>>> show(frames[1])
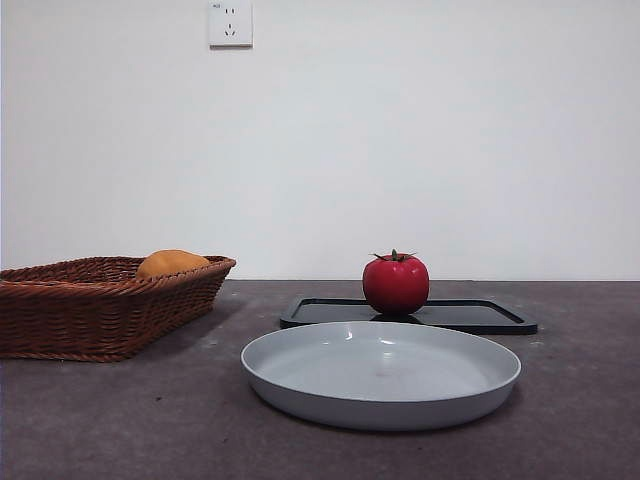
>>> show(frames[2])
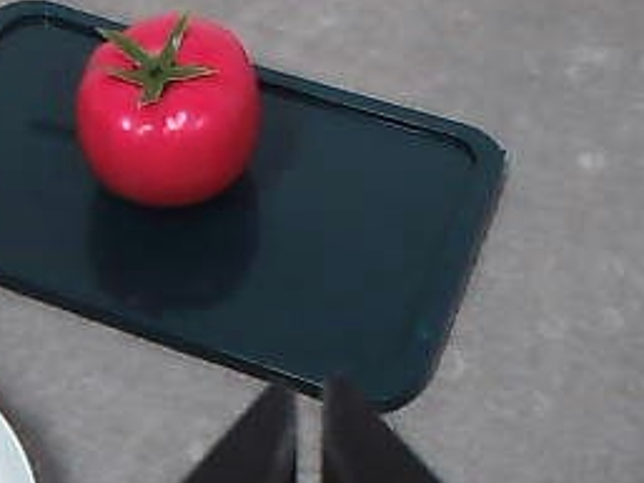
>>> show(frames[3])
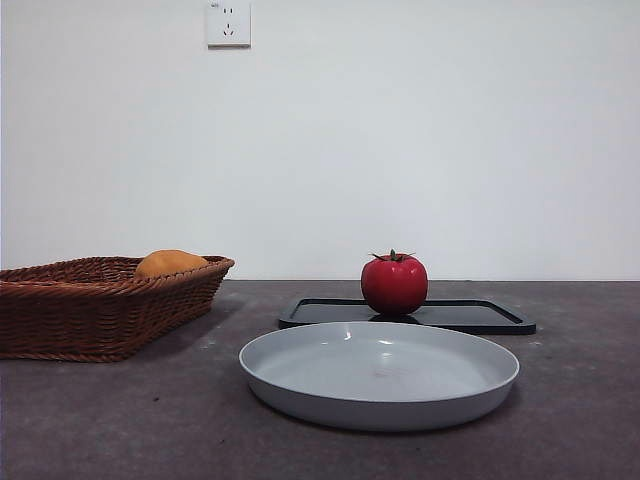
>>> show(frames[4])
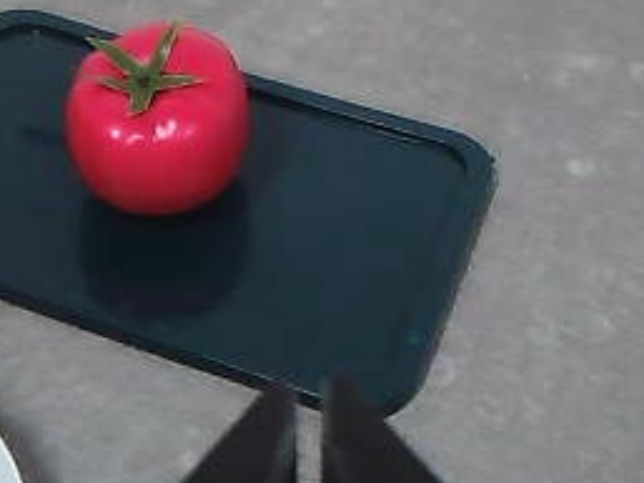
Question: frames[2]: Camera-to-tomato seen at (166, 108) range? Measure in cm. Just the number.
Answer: 44.9

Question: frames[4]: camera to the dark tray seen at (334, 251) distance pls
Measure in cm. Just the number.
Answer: 48.6

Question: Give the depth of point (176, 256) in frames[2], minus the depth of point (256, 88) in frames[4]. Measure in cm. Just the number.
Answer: -7.3

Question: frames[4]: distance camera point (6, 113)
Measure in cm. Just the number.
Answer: 53.0

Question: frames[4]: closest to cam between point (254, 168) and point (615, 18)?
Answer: point (254, 168)

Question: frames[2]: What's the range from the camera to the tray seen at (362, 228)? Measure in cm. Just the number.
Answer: 49.1

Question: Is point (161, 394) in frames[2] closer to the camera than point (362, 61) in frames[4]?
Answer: yes

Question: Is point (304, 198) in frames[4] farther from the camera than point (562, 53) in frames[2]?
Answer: no

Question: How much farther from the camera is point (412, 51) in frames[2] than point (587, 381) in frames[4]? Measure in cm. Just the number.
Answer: 12.3

